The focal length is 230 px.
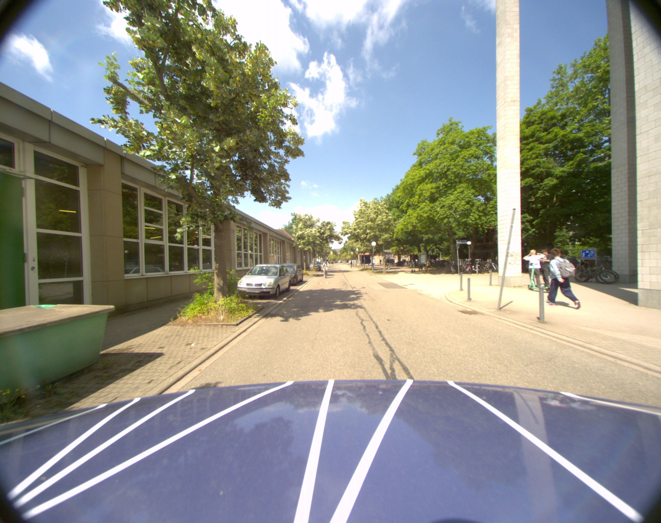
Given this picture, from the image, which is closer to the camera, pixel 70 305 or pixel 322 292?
pixel 70 305

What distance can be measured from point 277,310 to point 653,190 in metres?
11.2

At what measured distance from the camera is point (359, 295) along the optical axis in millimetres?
10896

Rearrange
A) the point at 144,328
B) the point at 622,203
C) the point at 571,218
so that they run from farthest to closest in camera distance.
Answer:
the point at 571,218 → the point at 622,203 → the point at 144,328

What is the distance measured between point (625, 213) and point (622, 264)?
240 cm

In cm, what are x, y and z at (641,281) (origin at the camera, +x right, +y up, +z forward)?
(840, -46, 629)

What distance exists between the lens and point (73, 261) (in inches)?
244

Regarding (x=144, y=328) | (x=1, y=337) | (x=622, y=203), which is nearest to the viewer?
(x=1, y=337)

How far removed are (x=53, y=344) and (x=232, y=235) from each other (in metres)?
11.9

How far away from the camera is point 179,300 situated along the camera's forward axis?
32.1 feet

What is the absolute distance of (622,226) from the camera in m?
11.2

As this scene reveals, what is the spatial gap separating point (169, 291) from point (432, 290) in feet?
39.8

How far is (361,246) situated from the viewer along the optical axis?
4270 centimetres

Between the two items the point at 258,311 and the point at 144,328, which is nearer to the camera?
the point at 144,328

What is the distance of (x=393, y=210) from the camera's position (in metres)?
40.6

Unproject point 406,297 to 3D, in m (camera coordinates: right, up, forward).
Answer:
(3.30, -1.48, 10.22)

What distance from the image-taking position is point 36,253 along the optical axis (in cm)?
522

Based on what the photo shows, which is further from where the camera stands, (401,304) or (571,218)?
(571,218)

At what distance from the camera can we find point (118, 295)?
6.66 meters

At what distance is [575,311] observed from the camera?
21.6 ft

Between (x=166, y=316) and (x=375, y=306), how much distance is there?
687cm

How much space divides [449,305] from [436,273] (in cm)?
1516

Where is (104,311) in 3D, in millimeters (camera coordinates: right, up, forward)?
(-6155, -1278, 6274)
